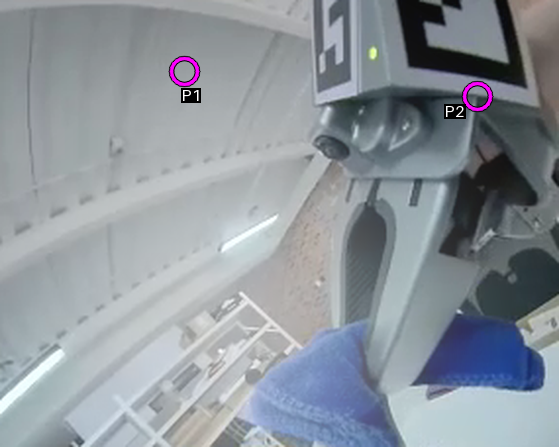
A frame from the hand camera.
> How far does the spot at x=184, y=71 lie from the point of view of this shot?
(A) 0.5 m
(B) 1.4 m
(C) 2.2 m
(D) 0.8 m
(C) 2.2 m
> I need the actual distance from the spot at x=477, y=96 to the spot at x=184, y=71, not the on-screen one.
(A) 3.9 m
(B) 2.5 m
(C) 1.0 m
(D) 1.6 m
(B) 2.5 m
